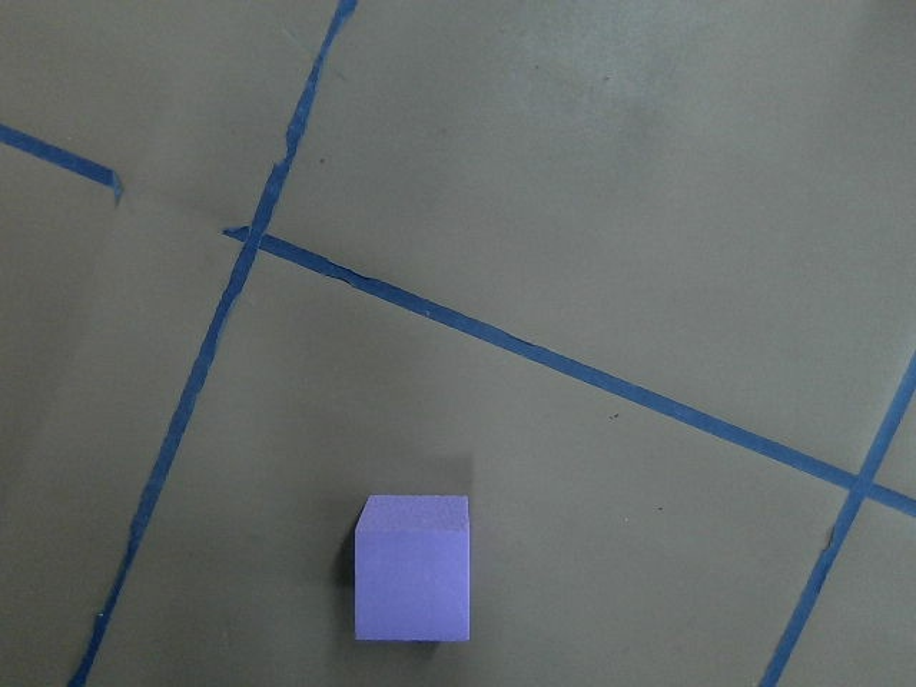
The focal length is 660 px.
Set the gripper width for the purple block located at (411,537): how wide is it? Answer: The purple block located at (411,537) measures 5.9 cm across.
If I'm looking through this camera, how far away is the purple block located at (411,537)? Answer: From the lens, the purple block located at (411,537) is about 34.5 cm away.
